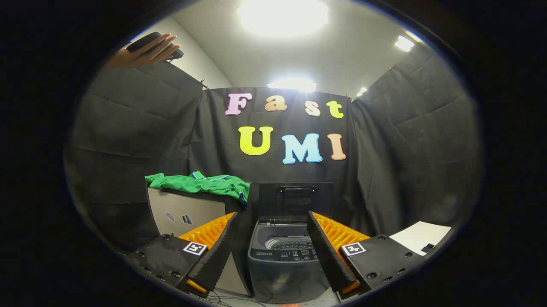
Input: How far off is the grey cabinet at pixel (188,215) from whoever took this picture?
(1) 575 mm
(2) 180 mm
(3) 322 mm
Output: (3)
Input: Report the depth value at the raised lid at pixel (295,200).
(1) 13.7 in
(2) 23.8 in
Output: (2)
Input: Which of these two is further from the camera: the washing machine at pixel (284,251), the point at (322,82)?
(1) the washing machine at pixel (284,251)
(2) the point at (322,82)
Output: (2)
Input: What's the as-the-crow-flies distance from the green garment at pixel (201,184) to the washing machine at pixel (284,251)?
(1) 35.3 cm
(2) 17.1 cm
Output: (1)
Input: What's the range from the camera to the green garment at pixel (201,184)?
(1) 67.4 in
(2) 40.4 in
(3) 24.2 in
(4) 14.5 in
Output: (4)
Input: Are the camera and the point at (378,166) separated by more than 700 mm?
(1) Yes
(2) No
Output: (1)
